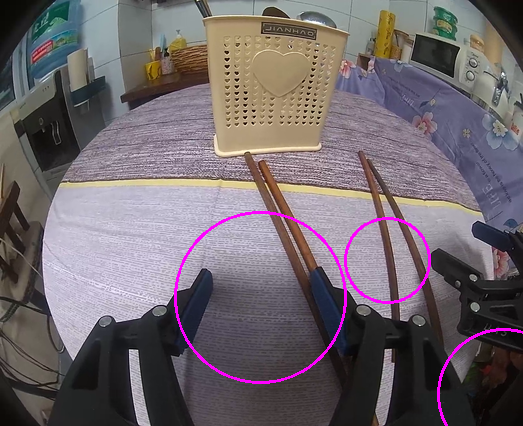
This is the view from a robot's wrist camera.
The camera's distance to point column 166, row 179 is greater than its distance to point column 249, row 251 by 2 inches.
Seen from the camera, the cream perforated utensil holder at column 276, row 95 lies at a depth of 7 inches.
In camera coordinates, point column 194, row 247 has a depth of 6 inches.
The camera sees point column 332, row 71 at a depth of 6 inches.
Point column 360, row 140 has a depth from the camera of 11 inches.
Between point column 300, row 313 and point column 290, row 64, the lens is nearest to point column 300, row 313.
